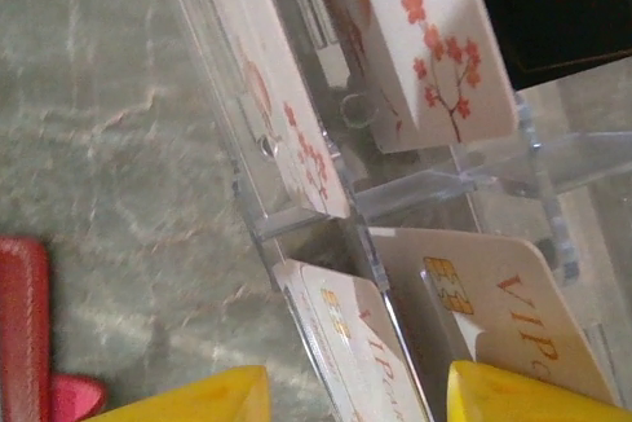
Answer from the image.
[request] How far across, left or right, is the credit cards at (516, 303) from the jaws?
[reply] right by 0.024 m
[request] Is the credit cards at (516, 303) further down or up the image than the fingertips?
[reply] up
